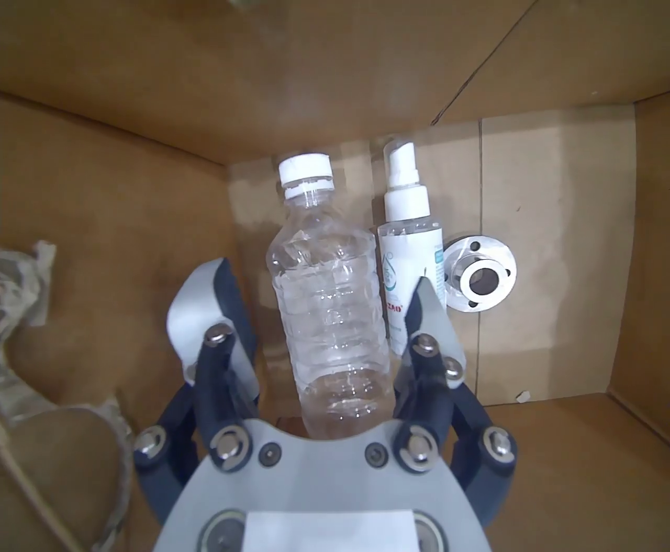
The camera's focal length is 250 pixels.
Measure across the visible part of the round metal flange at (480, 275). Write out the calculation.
True span ≈ 5.4 cm
Edge pixels: (479, 235), (481, 310)
Apparent span = sqrt((481 - 479)^2 + (310 - 235)^2) = 75 px
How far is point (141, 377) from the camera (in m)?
0.104
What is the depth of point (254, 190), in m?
0.186
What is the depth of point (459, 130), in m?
0.160
